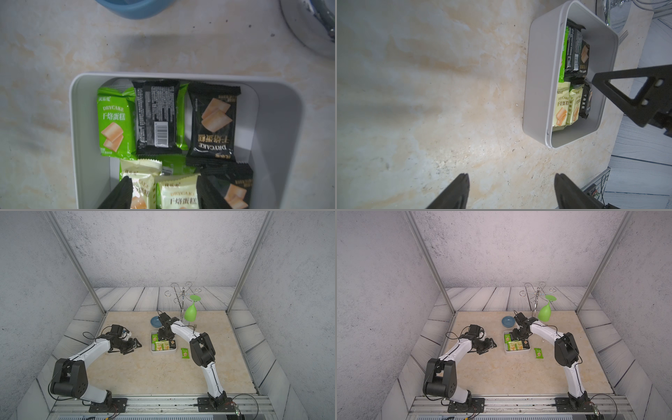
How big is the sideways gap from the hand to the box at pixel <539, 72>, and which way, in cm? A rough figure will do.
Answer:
Right by 5 cm
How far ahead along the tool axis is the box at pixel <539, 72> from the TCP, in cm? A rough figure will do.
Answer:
About 11 cm
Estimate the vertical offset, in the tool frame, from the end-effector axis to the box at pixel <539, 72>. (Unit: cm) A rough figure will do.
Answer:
Up by 6 cm
